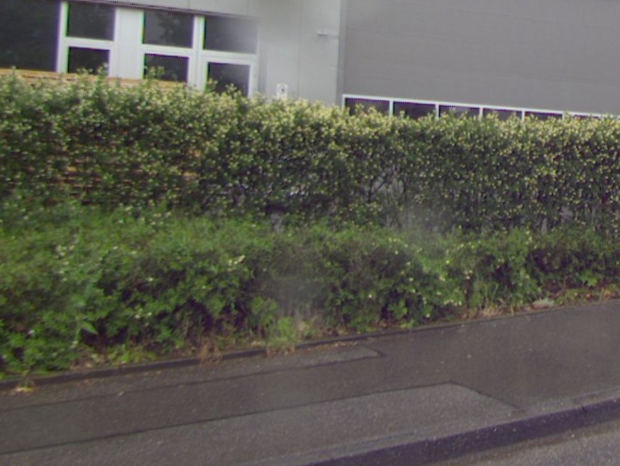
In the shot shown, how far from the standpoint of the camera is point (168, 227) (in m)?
7.28

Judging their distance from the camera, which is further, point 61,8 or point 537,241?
point 61,8

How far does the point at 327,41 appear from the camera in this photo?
57.5 feet

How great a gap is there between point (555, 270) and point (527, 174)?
0.85 metres

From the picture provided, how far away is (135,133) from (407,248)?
2309 mm

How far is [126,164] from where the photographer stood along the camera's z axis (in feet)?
25.4

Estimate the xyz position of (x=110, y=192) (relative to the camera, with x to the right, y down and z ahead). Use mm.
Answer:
(-1520, -328, 7885)

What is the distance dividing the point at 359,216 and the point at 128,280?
230 cm

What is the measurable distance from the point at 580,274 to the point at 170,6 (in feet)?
34.9

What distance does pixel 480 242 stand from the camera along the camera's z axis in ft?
24.9

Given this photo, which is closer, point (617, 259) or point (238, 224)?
point (238, 224)

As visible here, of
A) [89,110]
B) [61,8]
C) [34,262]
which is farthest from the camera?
[61,8]

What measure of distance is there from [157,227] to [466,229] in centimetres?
270

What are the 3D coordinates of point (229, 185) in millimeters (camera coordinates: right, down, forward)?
(-614, -373, 7853)

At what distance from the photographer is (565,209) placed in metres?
8.78

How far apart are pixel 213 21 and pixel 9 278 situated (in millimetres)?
11729

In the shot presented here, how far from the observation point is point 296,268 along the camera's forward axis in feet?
23.2

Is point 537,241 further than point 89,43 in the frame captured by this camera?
No

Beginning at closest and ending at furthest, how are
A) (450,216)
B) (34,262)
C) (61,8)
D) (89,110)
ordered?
1. (34,262)
2. (89,110)
3. (450,216)
4. (61,8)

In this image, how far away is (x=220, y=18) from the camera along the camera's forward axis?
56.1 feet

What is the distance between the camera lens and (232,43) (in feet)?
56.5

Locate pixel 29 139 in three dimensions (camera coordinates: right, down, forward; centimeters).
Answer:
(-203, -69, 752)

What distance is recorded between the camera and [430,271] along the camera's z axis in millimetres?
7274
